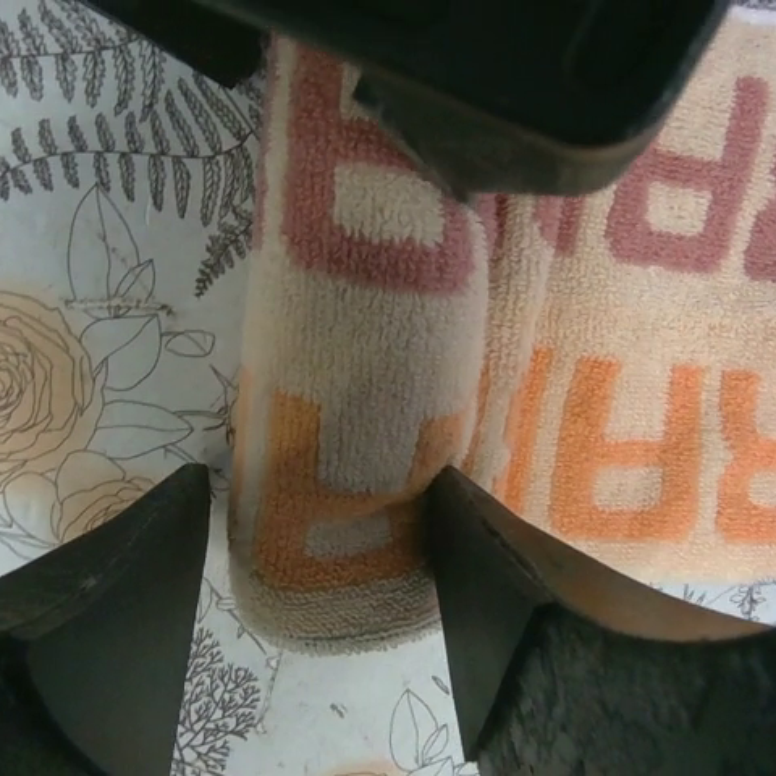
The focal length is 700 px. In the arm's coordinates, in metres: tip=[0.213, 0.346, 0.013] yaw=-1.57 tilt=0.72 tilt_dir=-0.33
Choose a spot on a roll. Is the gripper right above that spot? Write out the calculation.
Roll: at (356, 372)
Spot straight below the gripper: (316, 477)
Error right in the image ≈ -0.001 m
Error up in the image ≈ 0.028 m
Image right, in the arm's axes = (cos(yaw), sin(yaw)) = (cos(-1.57), sin(-1.57)) = (0.001, -1.000)
Image up, in the arm's axes = (-sin(yaw), cos(yaw)) = (1.000, 0.001)
Move = error right × image right + error up × image up = -0.001 × (0.001, -1.000) + 0.028 × (1.000, 0.001) = (0.028, 0.001) m
Target = tip + move = (0.213, 0.346) + (0.028, 0.001) = (0.241, 0.347) m
Length of the move = √(0.028² + 0.001²) = 0.028 m
Lined up (within 0.02 m)? 0.028 ≥ 0.02, so no
